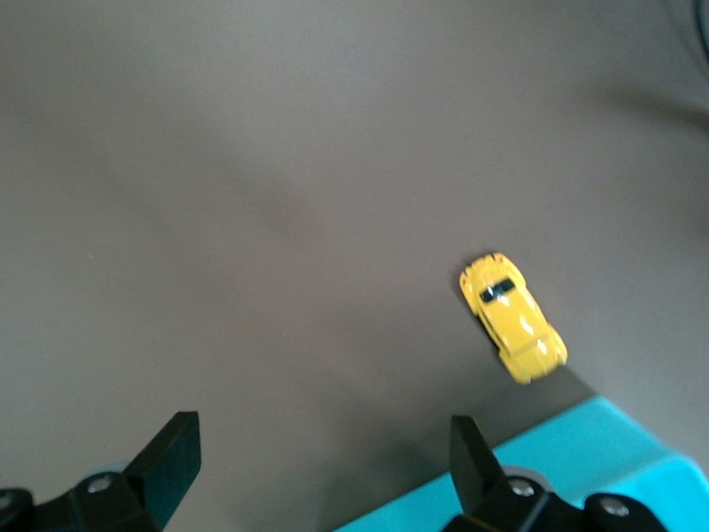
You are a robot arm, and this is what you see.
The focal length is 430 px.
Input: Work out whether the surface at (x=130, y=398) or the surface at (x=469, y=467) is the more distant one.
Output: the surface at (x=130, y=398)
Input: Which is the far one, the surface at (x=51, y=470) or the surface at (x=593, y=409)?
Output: the surface at (x=51, y=470)
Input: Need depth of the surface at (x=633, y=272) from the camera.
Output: 33.8 cm
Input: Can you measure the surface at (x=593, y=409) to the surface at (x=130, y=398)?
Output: 40.2 cm
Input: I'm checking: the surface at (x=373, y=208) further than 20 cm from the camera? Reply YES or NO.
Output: YES
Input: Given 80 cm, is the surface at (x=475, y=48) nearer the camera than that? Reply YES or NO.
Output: YES
